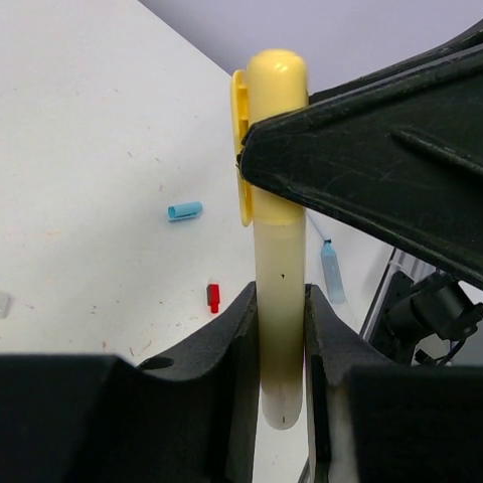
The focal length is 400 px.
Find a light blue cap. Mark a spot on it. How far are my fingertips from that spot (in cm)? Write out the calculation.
Where the fingertips would meet: at (285, 291), depth ~ 14.9 cm
Light blue cap: at (184, 210), depth ~ 49.9 cm
Forward = object depth - fingertip depth = 49.9 - 14.9 = 35.0 cm
Right of the fingertips ~ -14.2 cm
Down from the fingertips ~ -6.0 cm
Total distance = sqrt(forward**2 + right**2 + down**2) = sqrt(35.0**2 + (-14.2)**2 + (-6.0)**2) = 38.2 cm
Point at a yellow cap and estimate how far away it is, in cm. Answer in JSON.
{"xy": [275, 82], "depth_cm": 9.2}
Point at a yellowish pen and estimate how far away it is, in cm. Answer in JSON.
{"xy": [281, 268], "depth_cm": 11.2}
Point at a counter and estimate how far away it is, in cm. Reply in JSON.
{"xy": [71, 151], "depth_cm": 48.5}
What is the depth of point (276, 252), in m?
0.110
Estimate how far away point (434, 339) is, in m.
0.597
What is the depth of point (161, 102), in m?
0.603
